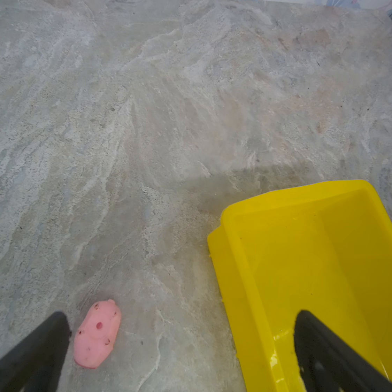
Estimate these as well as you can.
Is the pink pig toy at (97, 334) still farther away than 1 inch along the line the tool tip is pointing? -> Yes.
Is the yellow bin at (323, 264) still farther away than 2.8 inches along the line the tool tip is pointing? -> Yes.
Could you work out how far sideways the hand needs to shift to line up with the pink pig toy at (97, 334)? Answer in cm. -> Should be 6.4 centimeters to the left.
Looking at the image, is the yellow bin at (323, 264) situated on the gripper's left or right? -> Right, that's it.
